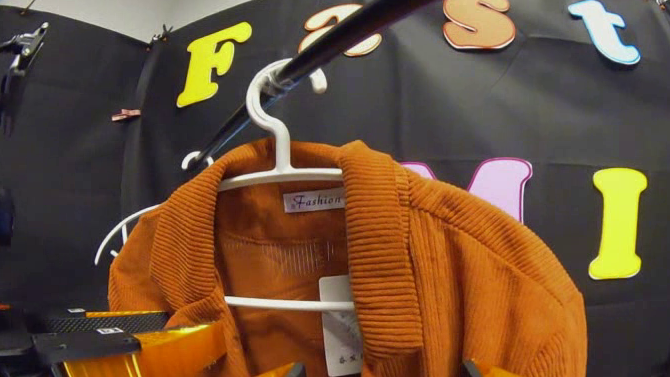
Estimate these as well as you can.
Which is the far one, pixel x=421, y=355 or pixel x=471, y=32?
pixel x=471, y=32
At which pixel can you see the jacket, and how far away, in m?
x=479, y=293, 0.17 meters
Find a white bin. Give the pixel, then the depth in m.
not in view
